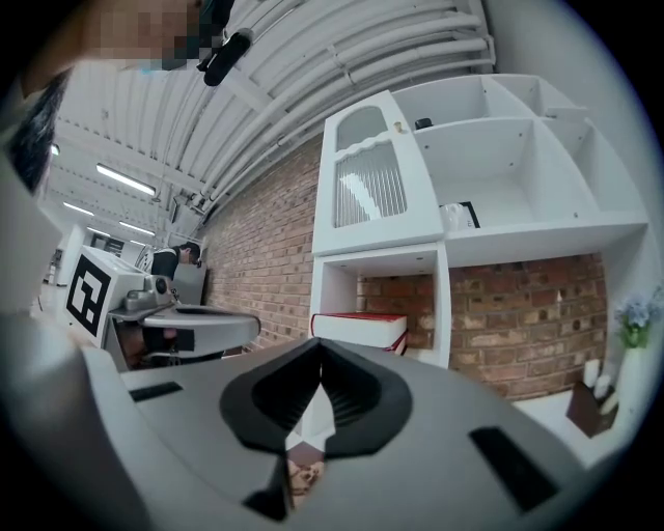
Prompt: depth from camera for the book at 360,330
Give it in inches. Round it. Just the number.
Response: 11

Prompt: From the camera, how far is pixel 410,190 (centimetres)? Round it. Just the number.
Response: 28

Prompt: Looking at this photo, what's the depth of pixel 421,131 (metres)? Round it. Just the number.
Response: 0.31

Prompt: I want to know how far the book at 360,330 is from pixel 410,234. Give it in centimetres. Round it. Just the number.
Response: 20

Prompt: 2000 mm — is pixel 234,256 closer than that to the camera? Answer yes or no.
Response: Yes.

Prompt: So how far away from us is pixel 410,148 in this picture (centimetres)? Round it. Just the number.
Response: 30

